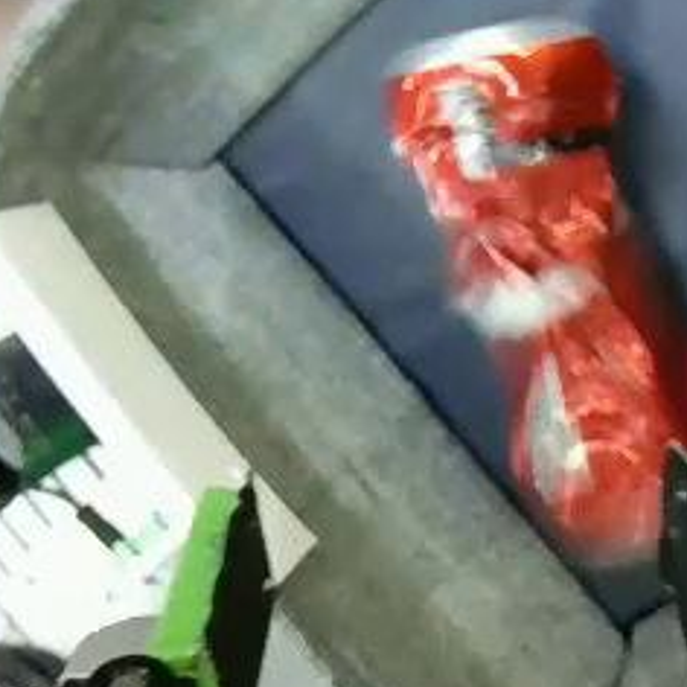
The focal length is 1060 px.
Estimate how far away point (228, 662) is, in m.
0.12
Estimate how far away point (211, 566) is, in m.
0.12
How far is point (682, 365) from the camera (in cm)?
30.8
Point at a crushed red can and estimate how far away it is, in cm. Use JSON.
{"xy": [505, 112], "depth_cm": 28.2}
